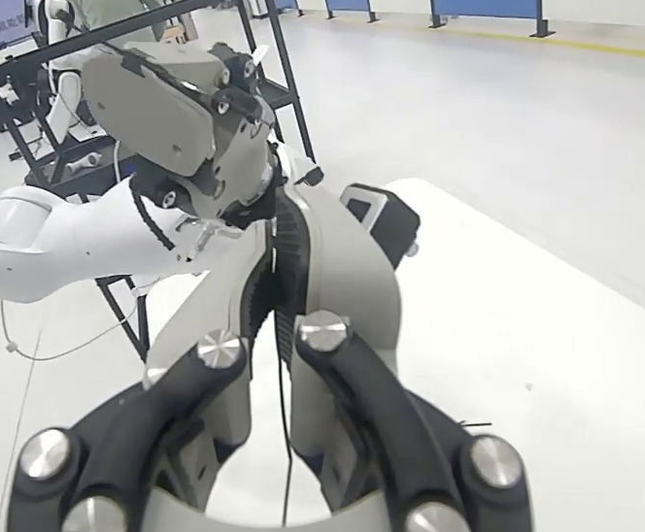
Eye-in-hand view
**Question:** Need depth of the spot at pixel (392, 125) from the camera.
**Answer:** Roughly 3.15 metres.

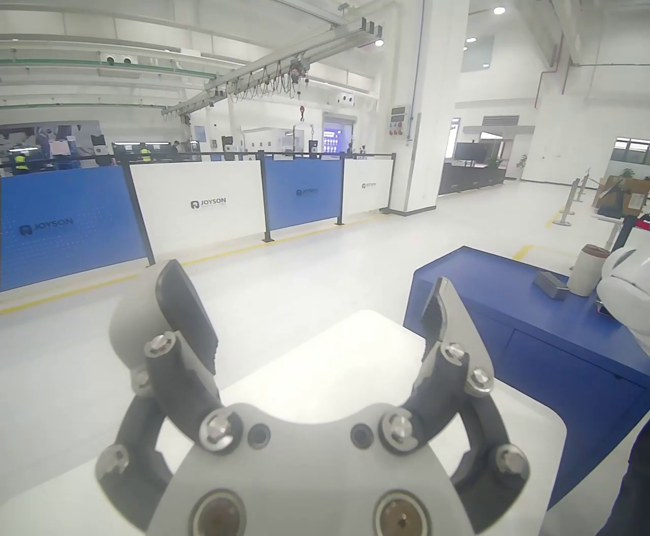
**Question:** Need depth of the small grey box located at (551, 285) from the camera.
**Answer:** Roughly 0.72 metres.

